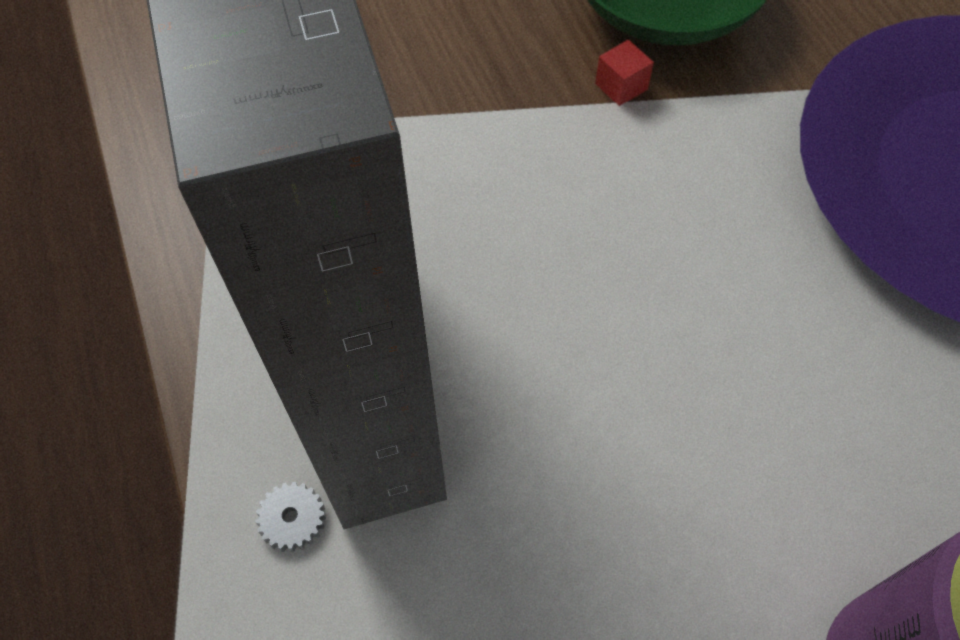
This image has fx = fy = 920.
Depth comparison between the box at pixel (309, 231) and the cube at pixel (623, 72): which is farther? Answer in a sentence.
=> The cube is further.
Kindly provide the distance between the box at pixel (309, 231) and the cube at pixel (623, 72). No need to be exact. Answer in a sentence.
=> I'd say 40 centimeters.
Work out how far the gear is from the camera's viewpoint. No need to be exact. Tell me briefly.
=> Around 47 centimeters.
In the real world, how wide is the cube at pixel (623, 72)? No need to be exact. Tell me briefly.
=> 4 centimeters wide.
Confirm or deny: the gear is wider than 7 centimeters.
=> No.
